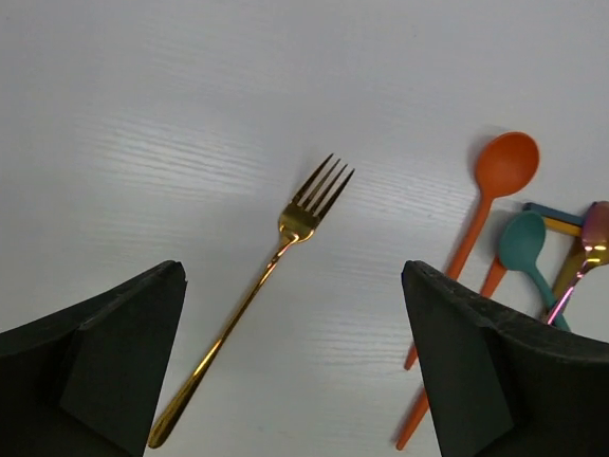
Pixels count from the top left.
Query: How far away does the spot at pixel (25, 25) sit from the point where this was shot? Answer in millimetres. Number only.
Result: 232
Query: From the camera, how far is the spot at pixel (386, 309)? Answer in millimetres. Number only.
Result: 278
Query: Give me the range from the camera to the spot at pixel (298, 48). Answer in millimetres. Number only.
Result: 258
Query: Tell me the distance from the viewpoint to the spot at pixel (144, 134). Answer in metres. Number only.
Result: 0.246
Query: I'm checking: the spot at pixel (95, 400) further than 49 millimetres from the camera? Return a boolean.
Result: True
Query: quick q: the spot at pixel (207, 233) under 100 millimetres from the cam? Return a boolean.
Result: False
